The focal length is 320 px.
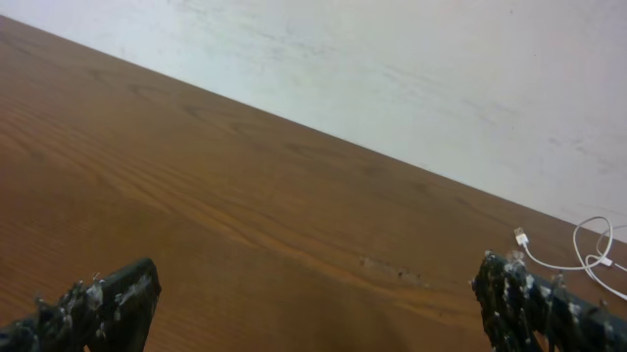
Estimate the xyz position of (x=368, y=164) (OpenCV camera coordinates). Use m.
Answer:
(0.101, -0.017, 0.554)

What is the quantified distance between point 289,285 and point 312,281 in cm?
2.4

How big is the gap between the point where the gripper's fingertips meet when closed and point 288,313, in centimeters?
19.9

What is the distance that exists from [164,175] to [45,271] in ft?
0.52

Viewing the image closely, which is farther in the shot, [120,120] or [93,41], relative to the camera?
[93,41]

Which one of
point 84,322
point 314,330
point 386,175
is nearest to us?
point 84,322

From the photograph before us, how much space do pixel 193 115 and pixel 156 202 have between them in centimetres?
23.3

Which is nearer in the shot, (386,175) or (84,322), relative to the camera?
(84,322)

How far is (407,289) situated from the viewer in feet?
1.09

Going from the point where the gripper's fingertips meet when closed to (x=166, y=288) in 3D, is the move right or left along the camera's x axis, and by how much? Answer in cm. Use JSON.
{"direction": "left", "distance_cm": 11.9}

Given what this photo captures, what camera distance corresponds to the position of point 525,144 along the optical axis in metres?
0.55

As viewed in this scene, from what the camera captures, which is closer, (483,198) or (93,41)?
(483,198)

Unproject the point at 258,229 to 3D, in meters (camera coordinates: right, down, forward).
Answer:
(-0.057, 0.060, 0.349)

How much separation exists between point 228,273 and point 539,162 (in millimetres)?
557

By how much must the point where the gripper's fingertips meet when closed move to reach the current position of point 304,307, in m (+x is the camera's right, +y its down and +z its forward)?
(-0.005, 0.084, 0.187)

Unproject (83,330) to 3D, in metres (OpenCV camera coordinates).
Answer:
(-0.049, 0.034, 0.068)

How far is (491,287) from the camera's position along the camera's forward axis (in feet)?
0.27

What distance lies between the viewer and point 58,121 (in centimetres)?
41.6

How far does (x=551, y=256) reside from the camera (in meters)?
0.46

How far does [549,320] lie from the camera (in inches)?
2.57

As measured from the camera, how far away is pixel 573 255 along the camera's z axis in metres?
0.48

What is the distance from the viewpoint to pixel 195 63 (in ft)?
2.07

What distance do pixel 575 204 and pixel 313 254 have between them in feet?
1.75

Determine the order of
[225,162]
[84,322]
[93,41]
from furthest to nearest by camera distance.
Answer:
[93,41]
[225,162]
[84,322]

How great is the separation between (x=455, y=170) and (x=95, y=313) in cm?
61.9

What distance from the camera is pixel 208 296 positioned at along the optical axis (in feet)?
0.87

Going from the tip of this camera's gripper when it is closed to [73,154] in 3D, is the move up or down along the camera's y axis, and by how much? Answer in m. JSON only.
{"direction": "up", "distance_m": 0.059}
